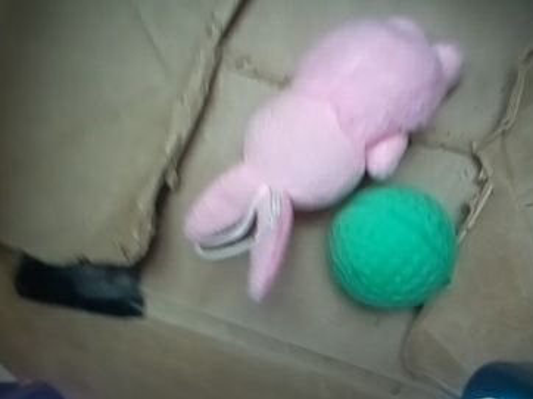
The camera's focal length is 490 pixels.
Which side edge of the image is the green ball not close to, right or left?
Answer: left
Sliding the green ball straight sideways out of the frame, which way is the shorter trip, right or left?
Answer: right
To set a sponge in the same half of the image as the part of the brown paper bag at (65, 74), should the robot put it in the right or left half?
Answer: left
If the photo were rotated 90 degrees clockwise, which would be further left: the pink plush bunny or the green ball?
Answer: the green ball
